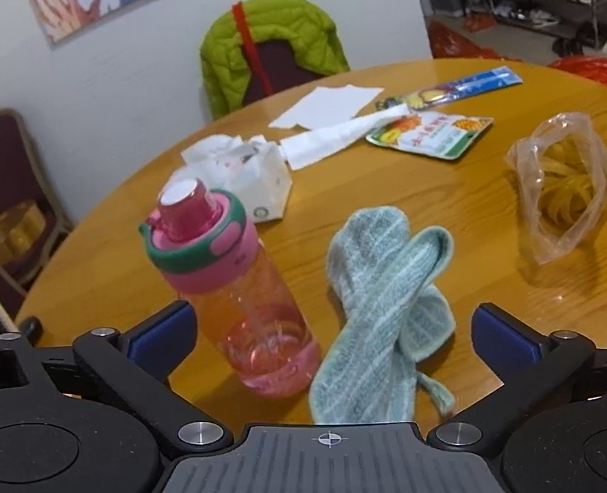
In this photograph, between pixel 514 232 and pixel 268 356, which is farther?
pixel 514 232

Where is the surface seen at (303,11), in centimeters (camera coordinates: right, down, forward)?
(-1.2, -84.6, 142.3)

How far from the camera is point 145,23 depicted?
1426mm

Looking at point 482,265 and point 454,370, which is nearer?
point 454,370

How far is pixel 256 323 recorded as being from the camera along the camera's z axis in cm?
29.6

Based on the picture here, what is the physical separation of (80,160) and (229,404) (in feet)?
5.317

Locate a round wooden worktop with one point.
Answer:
(530, 248)

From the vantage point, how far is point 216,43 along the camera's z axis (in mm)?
1427

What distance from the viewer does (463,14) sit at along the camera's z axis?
316.3 centimetres

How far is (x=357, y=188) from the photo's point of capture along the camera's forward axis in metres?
0.539

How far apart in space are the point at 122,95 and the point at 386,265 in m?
1.591

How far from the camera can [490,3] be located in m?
2.917

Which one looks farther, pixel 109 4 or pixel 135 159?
pixel 135 159

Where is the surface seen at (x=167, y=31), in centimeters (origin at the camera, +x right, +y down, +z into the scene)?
(-53.3, -80.3, 147.0)

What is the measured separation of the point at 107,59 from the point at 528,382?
5.783 ft

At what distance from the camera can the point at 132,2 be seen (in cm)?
136.5

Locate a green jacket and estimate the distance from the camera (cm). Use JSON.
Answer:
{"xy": [286, 17], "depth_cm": 142.0}

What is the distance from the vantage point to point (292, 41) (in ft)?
4.713

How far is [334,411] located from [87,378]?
0.707 feet

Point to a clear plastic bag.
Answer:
(565, 183)

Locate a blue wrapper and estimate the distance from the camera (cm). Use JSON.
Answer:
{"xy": [484, 78], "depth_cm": 64.7}
